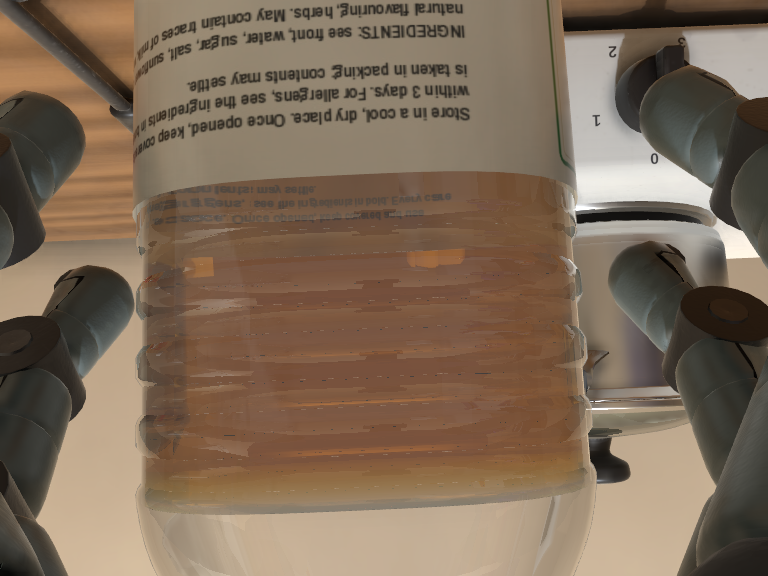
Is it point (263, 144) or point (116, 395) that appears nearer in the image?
point (263, 144)

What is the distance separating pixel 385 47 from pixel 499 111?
2.0cm

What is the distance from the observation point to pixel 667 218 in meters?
0.37

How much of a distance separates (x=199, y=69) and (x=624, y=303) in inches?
3.65

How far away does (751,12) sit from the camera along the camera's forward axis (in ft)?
1.06

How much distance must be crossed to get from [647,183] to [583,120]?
0.05 m

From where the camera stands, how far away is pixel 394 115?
102 millimetres

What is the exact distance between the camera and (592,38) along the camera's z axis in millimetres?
311

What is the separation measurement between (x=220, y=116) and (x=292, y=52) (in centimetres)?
1.5

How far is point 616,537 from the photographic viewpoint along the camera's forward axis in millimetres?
704

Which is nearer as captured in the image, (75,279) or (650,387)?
(75,279)

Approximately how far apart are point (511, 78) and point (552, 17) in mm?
18

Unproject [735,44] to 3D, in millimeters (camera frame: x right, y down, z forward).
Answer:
(159, -110, 311)

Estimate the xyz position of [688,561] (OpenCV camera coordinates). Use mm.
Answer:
(40, 36, 89)

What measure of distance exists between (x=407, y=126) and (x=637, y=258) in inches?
2.50

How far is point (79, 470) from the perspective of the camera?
713 mm

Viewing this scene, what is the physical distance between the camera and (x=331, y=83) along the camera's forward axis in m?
0.10

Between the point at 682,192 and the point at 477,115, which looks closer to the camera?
the point at 477,115

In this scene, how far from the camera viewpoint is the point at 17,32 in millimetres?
311

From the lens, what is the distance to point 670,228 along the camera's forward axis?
1.186 feet

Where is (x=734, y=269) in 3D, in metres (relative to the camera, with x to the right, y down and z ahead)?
(0.380, -0.020, 0.743)

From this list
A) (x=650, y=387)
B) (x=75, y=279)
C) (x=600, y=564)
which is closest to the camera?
(x=75, y=279)

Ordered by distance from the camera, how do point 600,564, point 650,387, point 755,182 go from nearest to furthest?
point 755,182, point 650,387, point 600,564
